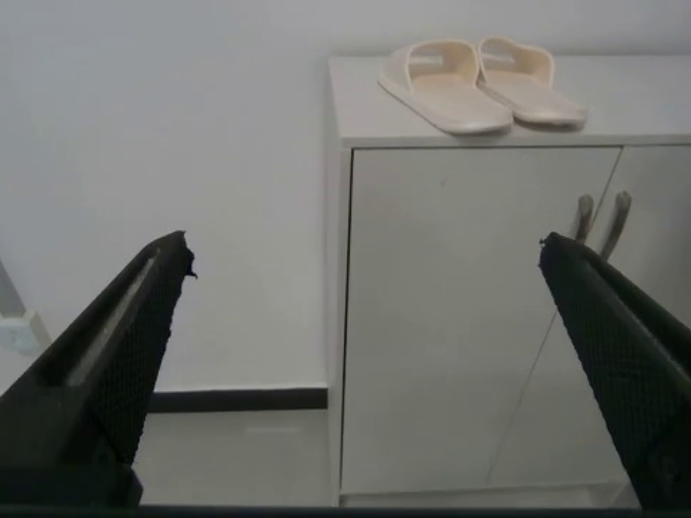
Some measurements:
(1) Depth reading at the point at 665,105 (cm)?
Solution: roughly 48.3 cm
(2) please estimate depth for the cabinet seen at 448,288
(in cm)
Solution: roughly 49.3 cm
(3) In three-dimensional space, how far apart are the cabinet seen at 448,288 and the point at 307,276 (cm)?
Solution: roughly 34.8 cm
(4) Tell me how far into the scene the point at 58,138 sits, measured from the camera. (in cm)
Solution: roughly 62.6 cm
